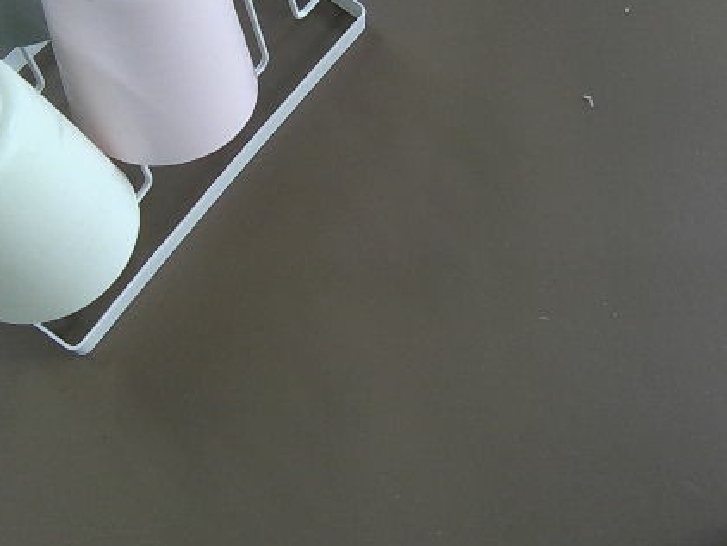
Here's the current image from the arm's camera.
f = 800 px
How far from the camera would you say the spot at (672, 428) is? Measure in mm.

It's 382mm away.

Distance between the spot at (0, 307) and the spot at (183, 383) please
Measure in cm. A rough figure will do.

Just about 11cm.

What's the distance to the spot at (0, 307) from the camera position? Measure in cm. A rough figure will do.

That's 29cm.

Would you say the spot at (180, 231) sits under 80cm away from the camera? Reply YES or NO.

YES.

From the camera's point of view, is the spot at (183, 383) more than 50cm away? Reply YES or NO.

NO.

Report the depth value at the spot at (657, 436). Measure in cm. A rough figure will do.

Somewhere near 38cm.

